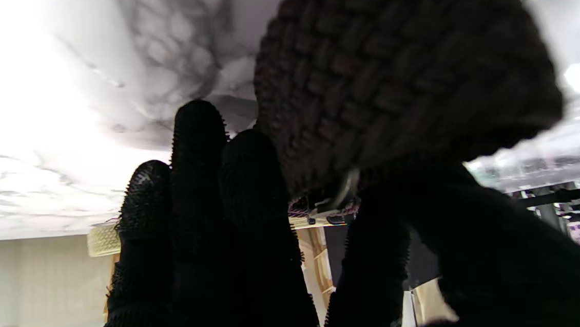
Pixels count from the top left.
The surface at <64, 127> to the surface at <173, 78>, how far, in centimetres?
Straight line: 5.1 cm.
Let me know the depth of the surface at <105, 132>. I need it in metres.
0.103 m, roughly.
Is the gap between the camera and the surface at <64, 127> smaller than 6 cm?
No
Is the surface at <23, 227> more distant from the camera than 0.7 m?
No
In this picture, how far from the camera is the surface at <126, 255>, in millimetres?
Maybe 97 mm.
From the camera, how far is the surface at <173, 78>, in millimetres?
Somewhere near 78 mm.
